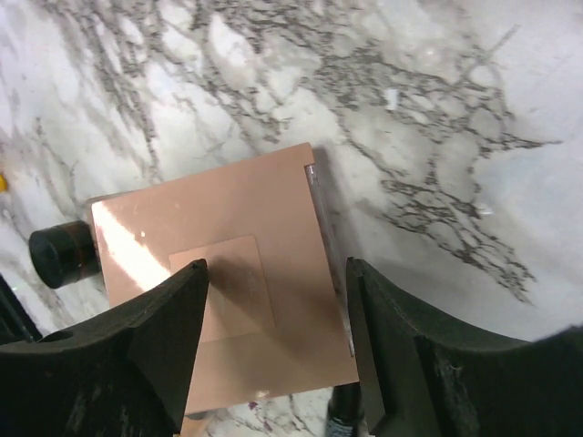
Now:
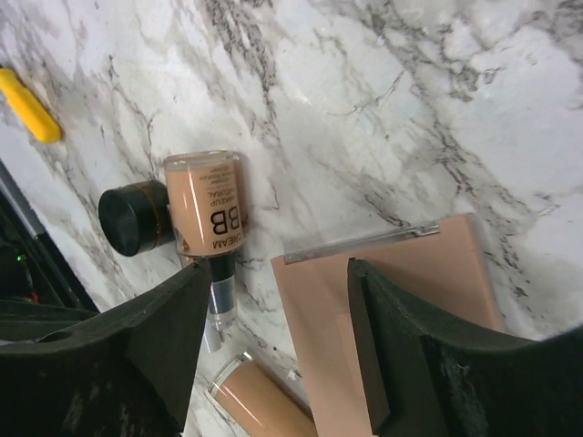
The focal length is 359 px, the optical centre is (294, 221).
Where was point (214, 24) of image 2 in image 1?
[107, 90]
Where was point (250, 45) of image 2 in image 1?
[134, 107]
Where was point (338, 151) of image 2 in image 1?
hidden
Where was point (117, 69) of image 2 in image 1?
[43, 128]
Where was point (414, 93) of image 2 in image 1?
[243, 138]
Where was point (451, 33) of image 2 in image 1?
[257, 93]
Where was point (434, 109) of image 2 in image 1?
[257, 150]
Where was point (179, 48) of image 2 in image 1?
[86, 110]
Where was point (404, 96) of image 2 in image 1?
[237, 141]
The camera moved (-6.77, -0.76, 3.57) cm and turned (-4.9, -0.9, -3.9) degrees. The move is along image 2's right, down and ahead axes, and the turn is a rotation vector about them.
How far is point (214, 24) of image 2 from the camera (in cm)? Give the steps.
In image 1: (107, 90)
Lens distortion: small
Corrected for the turn = (107, 90) rotated by (4.9, 0.9, 3.9) degrees = (118, 42)
Disparity in x = 118 - 214 = -96 px
Pixels from centre = 118 - 294 = -176 px
Depth = (focal length × move right - pixels from centre × move ahead) / disparity = (359 × (-6.77) - (-176) × 3.57) / (-96) = (-2430.43 - (-628.32)) / (-96) = -1802.11 / (-96) = 18.8 cm
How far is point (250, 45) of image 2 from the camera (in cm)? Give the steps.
In image 1: (134, 107)
Lens distortion: small
Corrected for the turn = (134, 107) rotated by (4.9, 0.9, 3.9) degrees = (145, 62)
Disparity in x = 145 - 250 = -105 px
Pixels from centre = 145 - 294 = -149 px
Depth = (focal length × move right - pixels from centre × move ahead) / disparity = (359 × (-6.77) - (-149) × 3.57) / (-105) = (-2430.43 - (-531.93)) / (-105) = -1898.5 / (-105) = 18.1 cm
